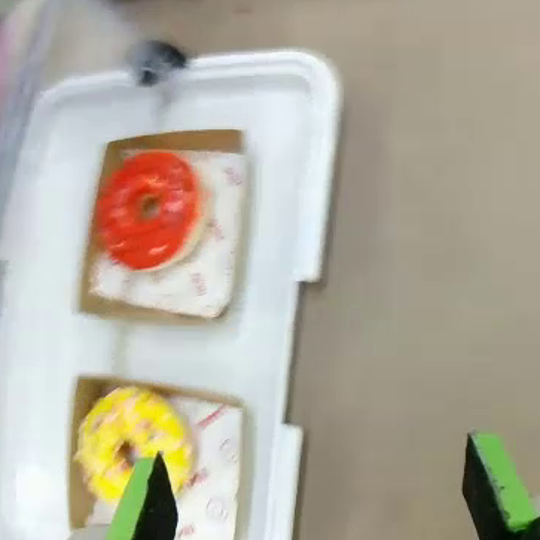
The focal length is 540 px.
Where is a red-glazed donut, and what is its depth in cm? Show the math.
Location: (148, 206)
Edges: (108, 252), (191, 169)
Size in the image = √((191 - 108)² + (252 - 169)²) = 117 px
True size ≈ 8.8 cm
Distance = focal length × true size / size in the image = 540 × 8.8 / 117 = 40.6 cm
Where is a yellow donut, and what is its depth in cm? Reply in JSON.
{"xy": [131, 424], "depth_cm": 36.5}
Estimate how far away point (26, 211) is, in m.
0.461
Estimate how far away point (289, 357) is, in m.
0.366
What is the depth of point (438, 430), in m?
0.351
